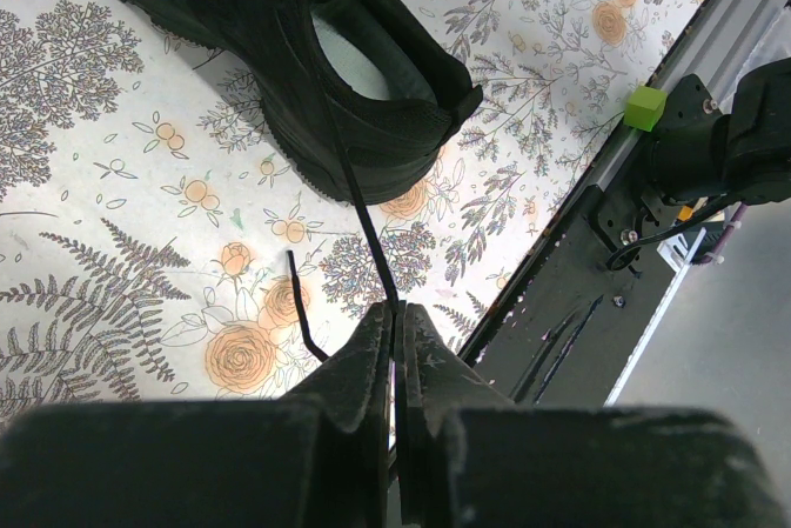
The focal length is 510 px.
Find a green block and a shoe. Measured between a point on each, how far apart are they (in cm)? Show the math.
Green block: at (645, 104), depth ~ 42.8 cm
Shoe: at (307, 19), depth ~ 21.8 cm
Difference in the image plane ~ 24.8 cm
Depth difference = 42.8 - 21.8 = 21.0 cm
Distance = sqrt(difference in the image plane**2 + depth difference**2) = sqrt(24.8**2 + 21.0**2) = 32.5 cm
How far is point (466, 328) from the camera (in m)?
0.360
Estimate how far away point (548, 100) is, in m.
0.406
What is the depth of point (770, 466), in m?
0.503
